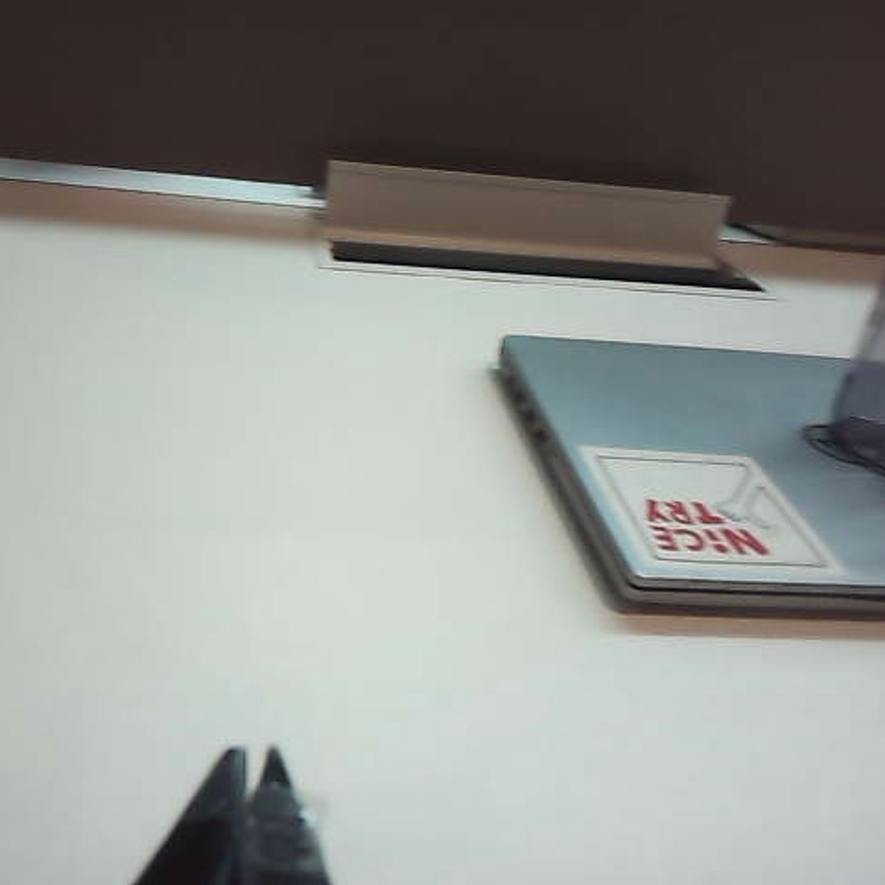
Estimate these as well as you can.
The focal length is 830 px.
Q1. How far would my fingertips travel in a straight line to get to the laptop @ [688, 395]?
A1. 44.1 cm.

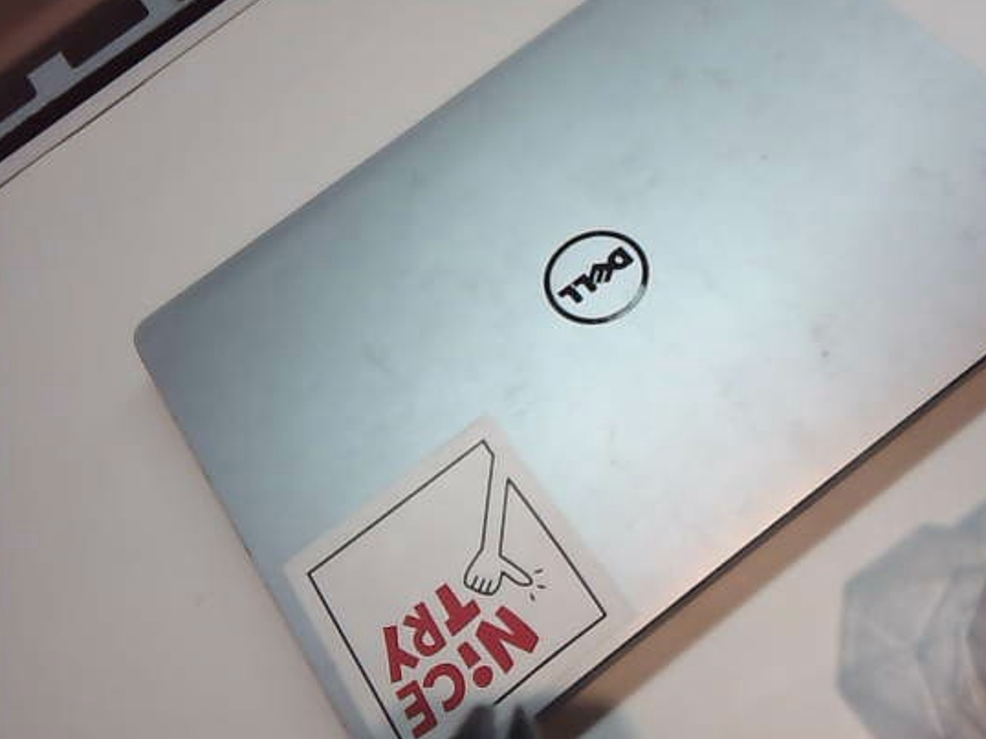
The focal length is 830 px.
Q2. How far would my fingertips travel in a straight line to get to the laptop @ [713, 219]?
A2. 25.1 cm.

